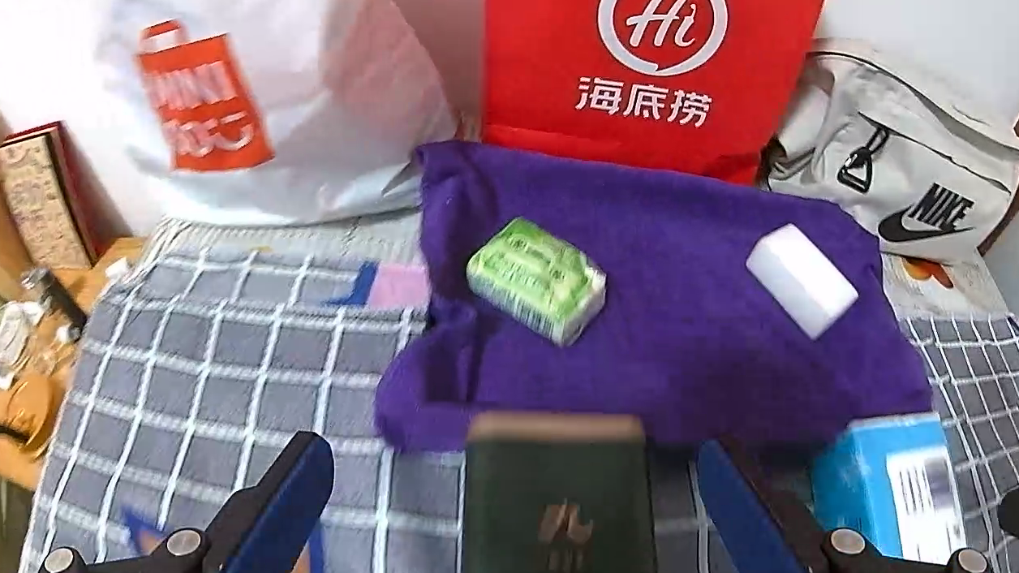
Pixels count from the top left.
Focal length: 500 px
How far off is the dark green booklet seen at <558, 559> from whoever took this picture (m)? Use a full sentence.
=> The dark green booklet seen at <558, 559> has a depth from the camera of 0.173 m.
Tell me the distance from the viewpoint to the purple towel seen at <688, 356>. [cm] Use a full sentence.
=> Measured from the camera, the purple towel seen at <688, 356> is 30.0 cm away.
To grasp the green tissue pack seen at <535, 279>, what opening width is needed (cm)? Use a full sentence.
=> The breadth of the green tissue pack seen at <535, 279> is about 8.1 cm.
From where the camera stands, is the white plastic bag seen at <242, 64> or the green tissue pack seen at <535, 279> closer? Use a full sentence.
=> Comparing the white plastic bag seen at <242, 64> with the green tissue pack seen at <535, 279>, the nearer to the camera is the white plastic bag.
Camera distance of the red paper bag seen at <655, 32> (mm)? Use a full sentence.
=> The red paper bag seen at <655, 32> sits 278 mm from the camera.
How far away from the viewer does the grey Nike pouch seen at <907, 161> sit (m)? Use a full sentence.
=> In this image, the depth of the grey Nike pouch seen at <907, 161> is roughly 0.319 m.
